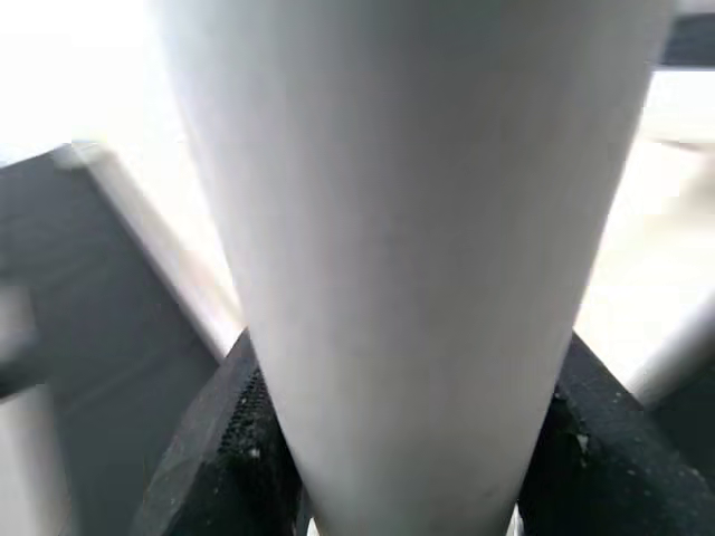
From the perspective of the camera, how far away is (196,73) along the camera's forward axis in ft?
0.153

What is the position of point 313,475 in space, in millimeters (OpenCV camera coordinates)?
(-6, 30, 63)

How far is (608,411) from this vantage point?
0.062 meters

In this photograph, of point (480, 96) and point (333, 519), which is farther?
point (333, 519)

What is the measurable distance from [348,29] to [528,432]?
0.174ft

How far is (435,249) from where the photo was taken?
5.1 cm

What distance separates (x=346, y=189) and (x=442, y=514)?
0.145 feet

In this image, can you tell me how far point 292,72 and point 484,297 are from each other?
34 millimetres

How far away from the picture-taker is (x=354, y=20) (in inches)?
1.49

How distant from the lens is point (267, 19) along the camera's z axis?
0.130ft

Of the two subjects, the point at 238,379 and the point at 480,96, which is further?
the point at 238,379

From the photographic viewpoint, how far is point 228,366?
69mm

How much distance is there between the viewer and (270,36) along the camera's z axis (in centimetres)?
4.2

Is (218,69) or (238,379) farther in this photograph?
(238,379)

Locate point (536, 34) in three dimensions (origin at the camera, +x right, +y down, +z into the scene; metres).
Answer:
(0.016, -0.020, 0.039)

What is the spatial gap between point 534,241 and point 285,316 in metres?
0.033

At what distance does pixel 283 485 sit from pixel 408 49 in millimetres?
55

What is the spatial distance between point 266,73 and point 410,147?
16mm

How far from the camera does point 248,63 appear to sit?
4.4 centimetres

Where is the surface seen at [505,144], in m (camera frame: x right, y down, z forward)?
(0.015, -0.012, 0.045)

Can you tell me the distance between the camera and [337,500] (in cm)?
6.2
